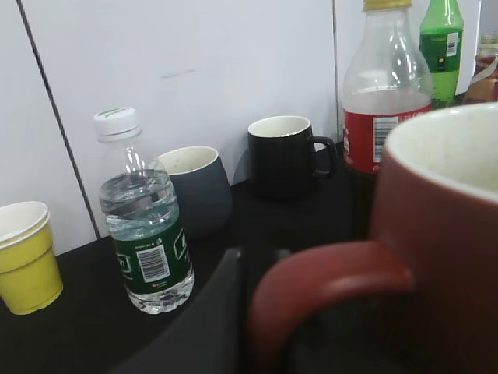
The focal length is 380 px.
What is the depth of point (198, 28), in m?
0.449
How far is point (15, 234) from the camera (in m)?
0.317
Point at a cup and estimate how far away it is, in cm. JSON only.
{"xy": [210, 210], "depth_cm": 39.9}
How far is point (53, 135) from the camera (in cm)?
40.2
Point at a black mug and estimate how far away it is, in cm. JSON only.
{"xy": [282, 140], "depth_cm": 42.9}
